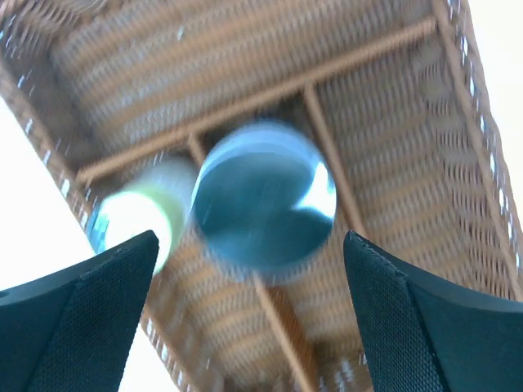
the woven wicker basket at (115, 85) separation from fingertips	188 millimeters
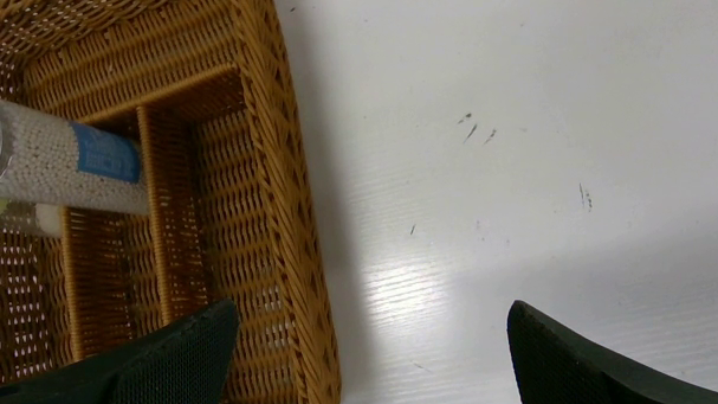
the brown wicker basket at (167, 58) separation from fingertips	356 millimeters
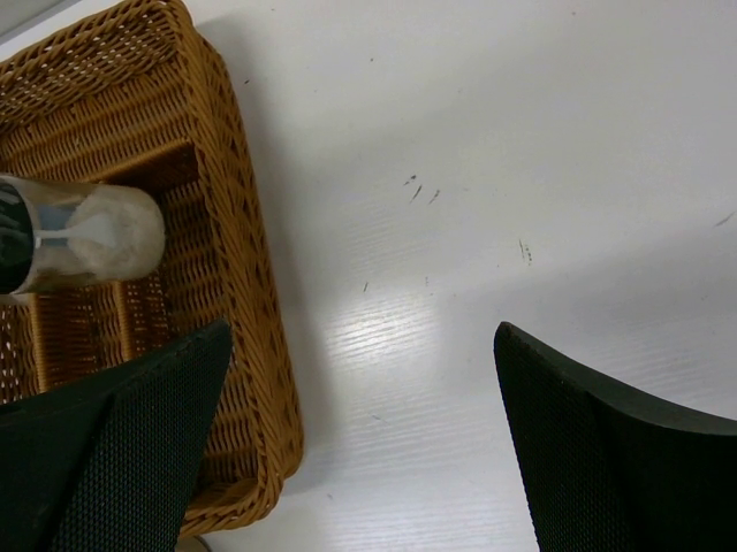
the brown wicker basket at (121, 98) separation from fingertips	387 millimeters
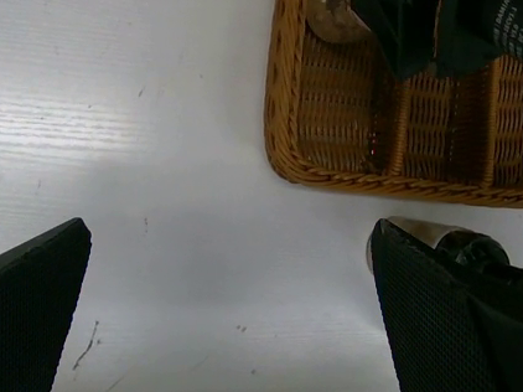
the brown wicker basket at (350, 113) separation from fingertips	303 millimeters
